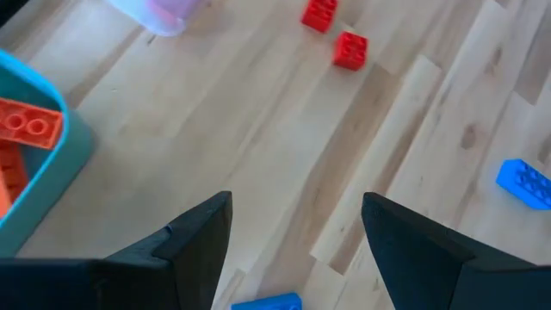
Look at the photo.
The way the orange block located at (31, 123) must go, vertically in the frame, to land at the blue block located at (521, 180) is down.
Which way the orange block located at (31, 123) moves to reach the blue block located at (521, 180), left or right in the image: right.
